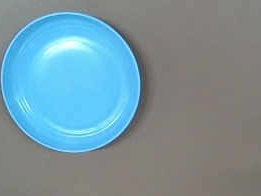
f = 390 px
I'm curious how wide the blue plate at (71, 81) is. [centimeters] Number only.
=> 20.2
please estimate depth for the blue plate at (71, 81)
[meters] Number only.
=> 0.566
